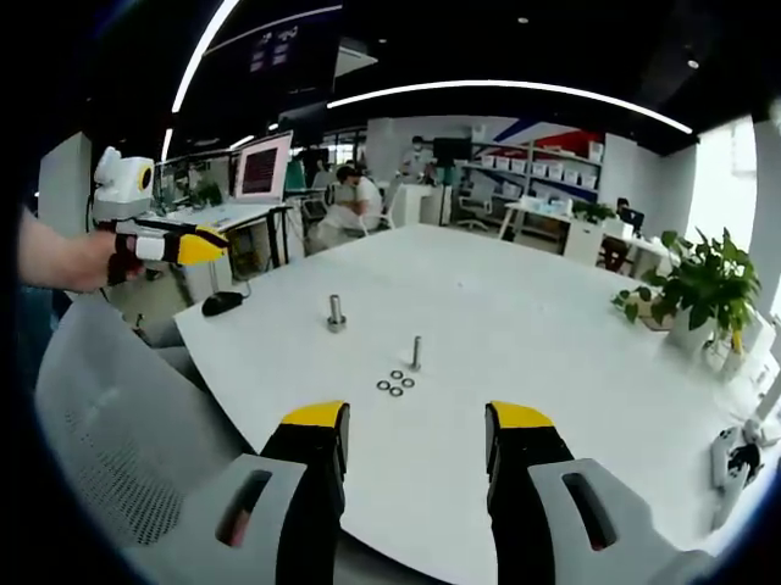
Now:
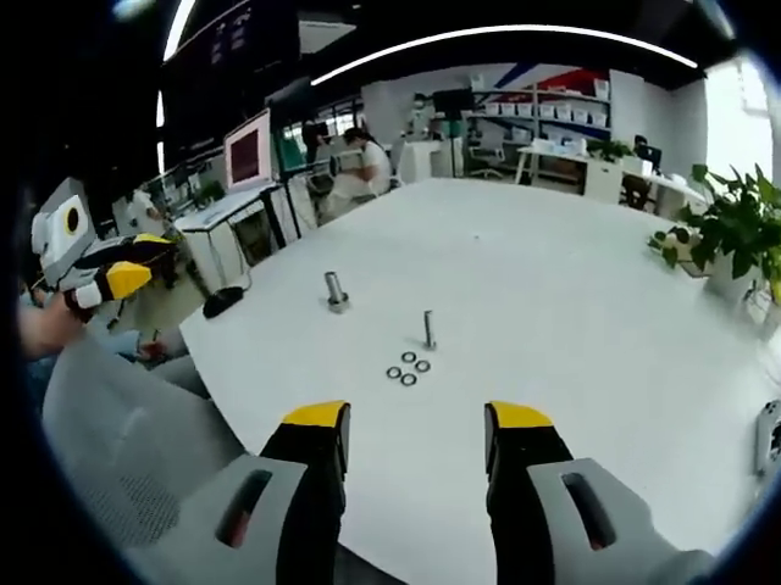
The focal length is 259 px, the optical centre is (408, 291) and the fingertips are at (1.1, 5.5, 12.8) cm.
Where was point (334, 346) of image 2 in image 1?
[331, 359]
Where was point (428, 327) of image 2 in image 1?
[417, 350]
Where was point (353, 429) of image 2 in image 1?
[350, 430]
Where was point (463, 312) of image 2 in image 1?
[445, 343]
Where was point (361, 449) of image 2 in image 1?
[357, 450]
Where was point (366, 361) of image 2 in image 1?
[357, 374]
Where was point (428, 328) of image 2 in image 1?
[416, 351]
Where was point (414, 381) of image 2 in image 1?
[401, 394]
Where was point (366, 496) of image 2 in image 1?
[365, 493]
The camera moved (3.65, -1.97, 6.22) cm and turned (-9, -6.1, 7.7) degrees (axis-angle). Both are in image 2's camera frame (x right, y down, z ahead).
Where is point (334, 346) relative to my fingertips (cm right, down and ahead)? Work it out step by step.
Same point in image 1: (331, 359)
Lens distortion: small
Corrected for the turn = (331, 359) rotated by (9, 6.1, -7.7) degrees = (369, 323)
Parallax in x = 369 - 334 = 35 px
Pixels from centre = 369 - 408 = -39 px
Depth = (focal length × move right - pixels from centre × move ahead) / parallax = (259 × 3.65 - (-39) × 6.22) / 35 = (945.35 - (-242.58)) / 35 = 1187.93 / 35 = 33.9 cm
Right of the camera ≈ -10.0 cm
Down from the camera ≈ 7.6 cm
From the fingertips = (right, down, depth) - fingertips = (-10.0, 7.6, 33.9) - (1.1, 5.5, 12.8) = (-11.1, 2.1, 21.1) cm
Between the fingers? no
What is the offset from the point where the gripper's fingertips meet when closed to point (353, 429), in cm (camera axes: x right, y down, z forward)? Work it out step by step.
Same point in image 1: (350, 430)
Lens distortion: significant, but it mostly cancels in the depth
Corrected for the turn = (350, 430) rotated by (9, 6.1, -7.7) degrees = (396, 384)
Parallax in y = 384 - 429 = -45 px
Pixels from centre = 384 - 291 = 93 px
Depth = (focal length × move down - pixels from centre × move ahead) / parallax = (259 × (-1.97) - 93 × 6.22) / (-45) = (-510.23 - 578.46) / (-45) = -1088.69 / (-45) = 24.2 cm
Right of the camera ≈ -5.8 cm
Down from the camera ≈ 14.6 cm
From the fingertips = (right, down, depth) - fingertips = (-5.8, 14.6, 24.2) - (1.1, 5.5, 12.8) = (-6.9, 9.1, 11.4) cm
Between the fingers? no
